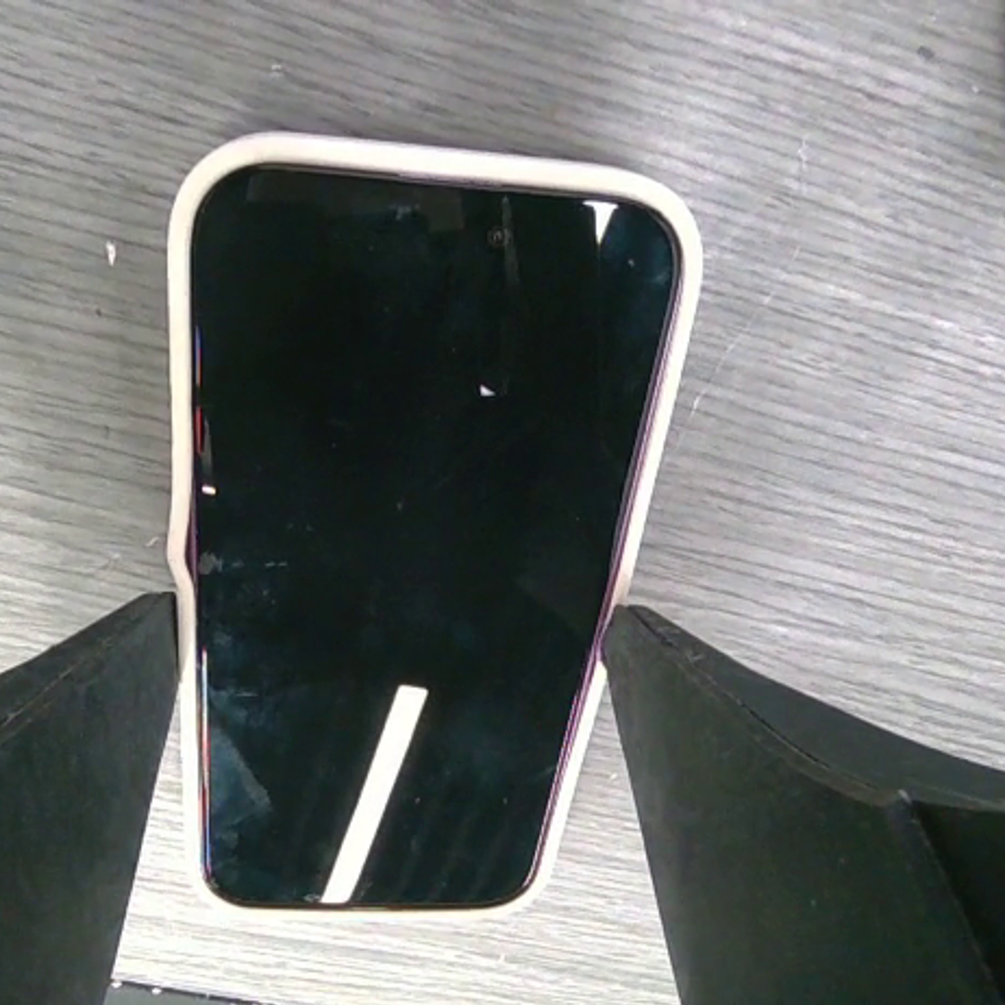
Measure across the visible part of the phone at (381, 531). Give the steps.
True span ≈ 7.9 cm
Endpoints: (173, 512), (634, 556)
Span in the image = √((634 - 173)² + (556 - 512)²) = 463 px
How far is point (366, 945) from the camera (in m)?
0.203
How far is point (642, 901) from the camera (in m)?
0.198
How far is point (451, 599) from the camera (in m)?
0.150
